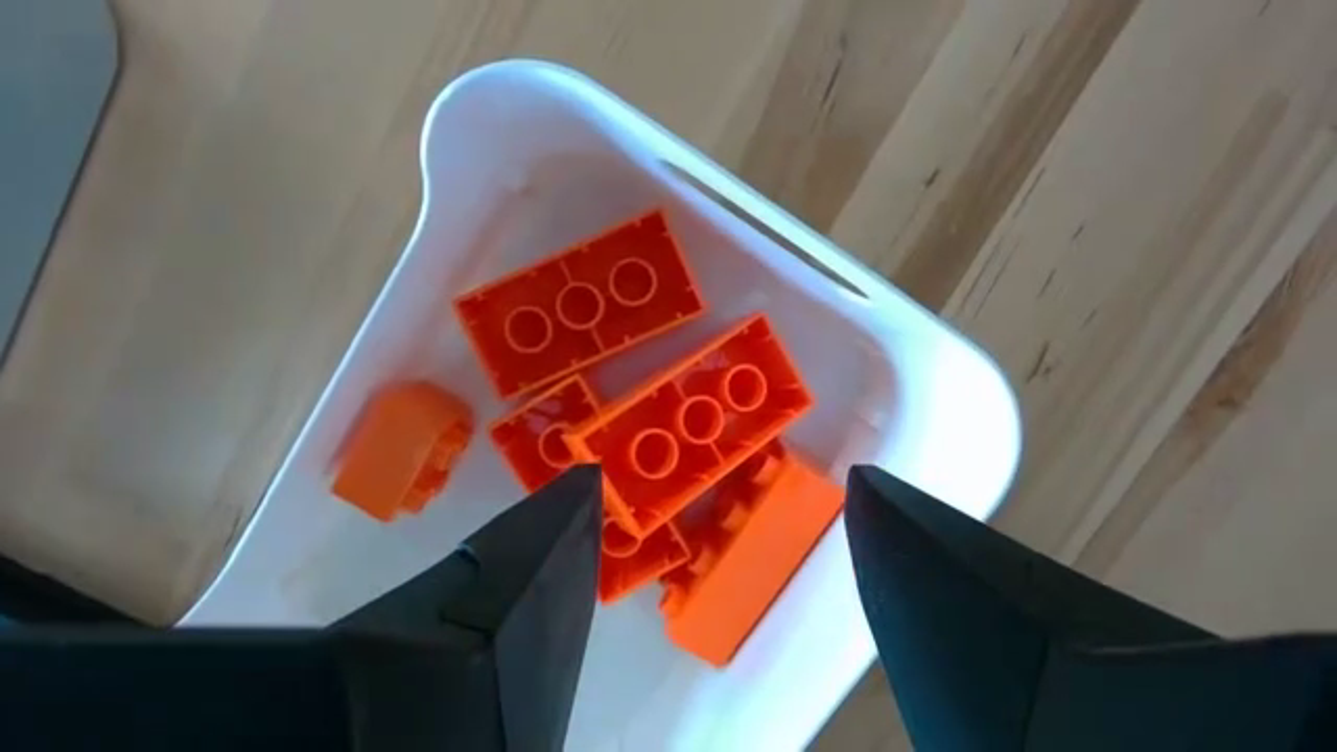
> Is the orange block seen at (596, 299) too wide to fit in a gripper that opens to 60 millimeters?
No
> Is the orange block seen at (596, 299) located up or down from the white bin seen at (550, 163), as seen in the picture?
Down
